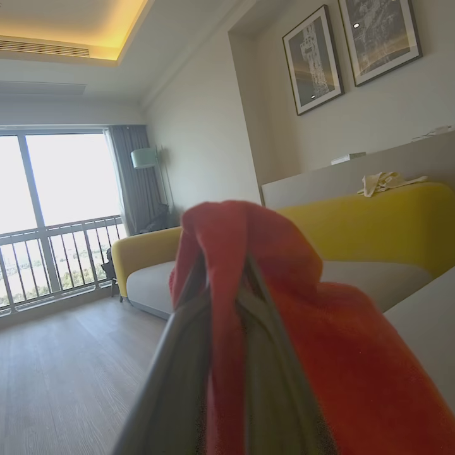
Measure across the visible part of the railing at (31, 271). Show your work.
Physical span ≈ 71.3 cm
Endpoints: (23, 230), (37, 301)
Span in the image = √((37 - 23)² + (301 - 230)²) = 72 px
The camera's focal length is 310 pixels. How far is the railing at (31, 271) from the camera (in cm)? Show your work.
Depth = focal length × physical span / span in the image = 310 × 71.3 / 72 = 307.0 cm
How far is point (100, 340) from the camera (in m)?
2.025
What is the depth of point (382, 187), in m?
1.377
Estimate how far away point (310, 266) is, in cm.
11.0
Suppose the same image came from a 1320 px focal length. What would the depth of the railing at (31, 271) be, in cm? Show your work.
Depth = focal length × physical span / span in the image = 1320 × 71.3 / 72 = 1307.2 cm
